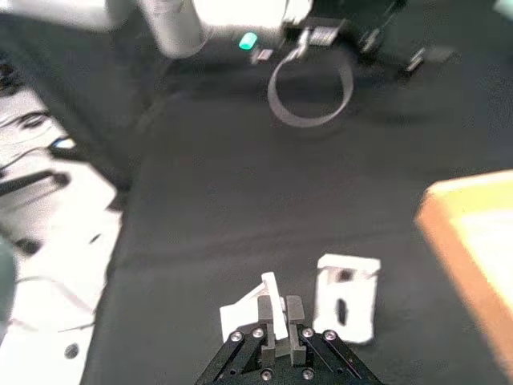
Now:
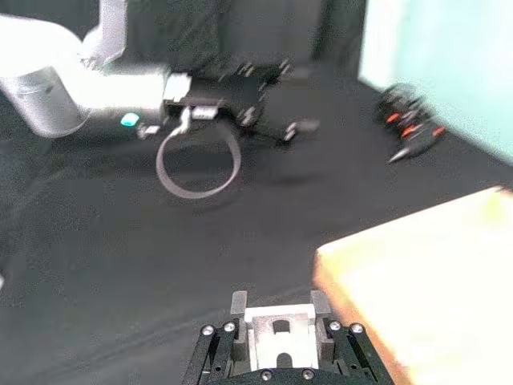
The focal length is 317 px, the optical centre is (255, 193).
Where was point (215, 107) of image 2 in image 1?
[334, 32]
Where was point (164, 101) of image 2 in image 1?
[284, 23]
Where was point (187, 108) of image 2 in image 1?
[305, 31]
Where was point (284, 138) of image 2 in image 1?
[407, 68]
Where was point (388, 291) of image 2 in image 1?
[499, 245]
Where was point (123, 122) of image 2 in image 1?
[241, 44]
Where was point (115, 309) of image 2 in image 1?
[223, 217]
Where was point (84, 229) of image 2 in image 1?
[196, 148]
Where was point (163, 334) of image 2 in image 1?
[264, 245]
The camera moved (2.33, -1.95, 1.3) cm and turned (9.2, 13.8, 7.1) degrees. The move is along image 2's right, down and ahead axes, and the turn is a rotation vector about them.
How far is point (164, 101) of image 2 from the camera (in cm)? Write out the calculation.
In image 1: (284, 23)
Lens distortion: small
Corrected for the turn = (284, 23) rotated by (-9.2, -13.8, -7.1) degrees = (191, 85)
Shift in x = 191 − 164 = 27 px
Pixels from centre = 191 − 255 = -64 px
Depth = (focal length × move right − pixels from centre × move ahead) ÷ shift = (317 × 2.33 − (-64) × 1.3) ÷ 27 = (738.61 − (-83.2)) ÷ 27 = 821.81 ÷ 27 = 30.4 cm
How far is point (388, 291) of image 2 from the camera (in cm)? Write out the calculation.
In image 1: (499, 245)
Lens distortion: small
Corrected for the turn = (499, 245) rotated by (-9.2, -13.8, -7.1) degrees = (407, 265)
Shift in y = 265 − 291 = -26 px
Pixels from centre = 265 − 193 = 72 px
Depth = (focal length × move down − pixels from centre × move ahead) ÷ shift = (317 × (-1.95) − 72 × 1.3) ÷ (-26) = (-618.15 − 93.6) ÷ (-26) = -711.75 ÷ (-26) = 27.4 cm
